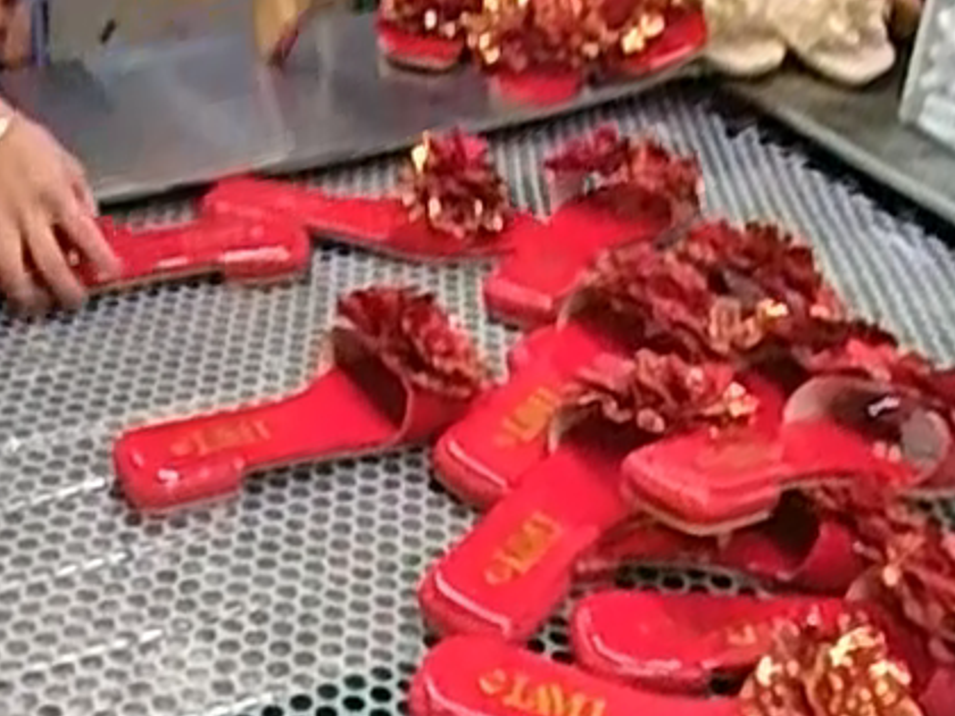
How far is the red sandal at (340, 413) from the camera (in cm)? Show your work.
Edge pixels: (136, 511), (450, 314)
Physical size ≈ 22.5 cm
Size in the image = √((450 − 136)² + (511 − 314)²) = 371 px
Focal length ≈ 1560 px
Distance from the camera = focal length × physical size ÷ size in the image = 1560 × 22.5 ÷ 371 = 94.6 cm
